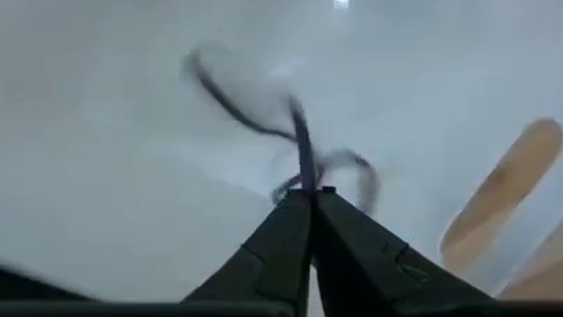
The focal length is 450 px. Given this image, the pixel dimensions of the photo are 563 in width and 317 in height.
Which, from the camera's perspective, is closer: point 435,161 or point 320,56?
point 320,56

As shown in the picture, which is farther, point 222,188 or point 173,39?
point 222,188

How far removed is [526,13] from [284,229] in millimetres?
134

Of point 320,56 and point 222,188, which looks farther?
point 222,188

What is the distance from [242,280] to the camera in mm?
65

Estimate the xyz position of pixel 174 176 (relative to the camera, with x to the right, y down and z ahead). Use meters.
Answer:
(-0.047, 0.008, 0.198)

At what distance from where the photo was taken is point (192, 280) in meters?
0.20

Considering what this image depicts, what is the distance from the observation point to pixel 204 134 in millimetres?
192

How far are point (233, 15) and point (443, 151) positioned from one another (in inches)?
4.17

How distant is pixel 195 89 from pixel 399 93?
84mm

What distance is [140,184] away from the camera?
7.66 inches

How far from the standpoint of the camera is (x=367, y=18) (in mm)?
171

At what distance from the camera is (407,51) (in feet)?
0.58

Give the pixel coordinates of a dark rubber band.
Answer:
[244, 118]

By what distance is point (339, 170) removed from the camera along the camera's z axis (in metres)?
0.20

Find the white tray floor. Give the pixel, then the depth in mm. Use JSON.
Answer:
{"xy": [74, 85], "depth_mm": 180}

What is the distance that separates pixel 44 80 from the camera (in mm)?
177

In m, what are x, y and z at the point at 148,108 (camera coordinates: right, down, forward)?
(-0.056, -0.021, 0.186)

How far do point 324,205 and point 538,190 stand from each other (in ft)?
0.23
